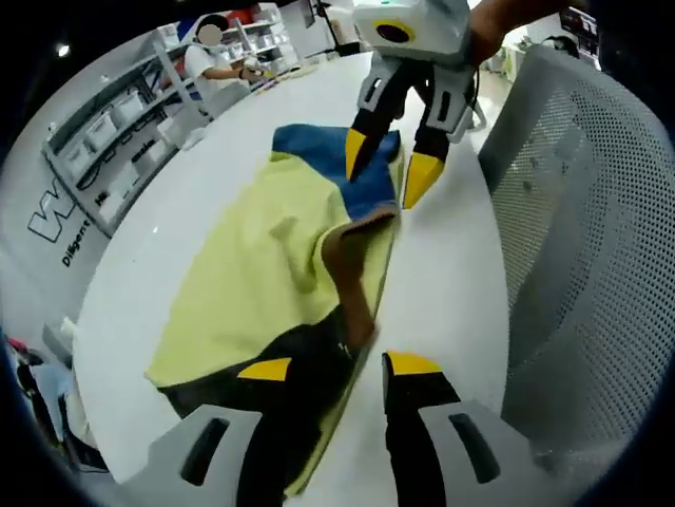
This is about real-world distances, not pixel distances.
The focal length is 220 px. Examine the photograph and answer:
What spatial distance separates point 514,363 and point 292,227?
0.216m

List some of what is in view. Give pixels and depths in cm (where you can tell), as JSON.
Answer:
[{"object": "grey mesh chair", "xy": [584, 243]}, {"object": "white table", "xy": [442, 275], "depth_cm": 14.8}, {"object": "garment", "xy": [269, 280], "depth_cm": 18.4}]

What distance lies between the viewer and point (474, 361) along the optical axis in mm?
109

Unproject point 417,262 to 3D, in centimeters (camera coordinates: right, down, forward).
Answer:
(5.6, 0.7, 16.0)

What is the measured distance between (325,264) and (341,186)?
10.2 centimetres

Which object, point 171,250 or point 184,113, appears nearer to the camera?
point 171,250

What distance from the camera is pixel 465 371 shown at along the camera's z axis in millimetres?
107

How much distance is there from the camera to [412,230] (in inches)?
6.93

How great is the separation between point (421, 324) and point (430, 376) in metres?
0.057

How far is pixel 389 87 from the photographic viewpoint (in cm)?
15.0

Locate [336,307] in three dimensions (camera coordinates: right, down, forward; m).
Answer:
(-0.003, 0.039, 0.154)

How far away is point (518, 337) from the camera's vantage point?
10.4 centimetres

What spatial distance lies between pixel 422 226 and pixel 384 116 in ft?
0.339

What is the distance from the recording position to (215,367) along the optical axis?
145 millimetres

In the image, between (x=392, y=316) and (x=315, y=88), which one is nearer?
(x=392, y=316)

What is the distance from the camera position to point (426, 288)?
14.6cm

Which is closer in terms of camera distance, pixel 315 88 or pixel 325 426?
pixel 325 426

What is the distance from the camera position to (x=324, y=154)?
10.37 inches
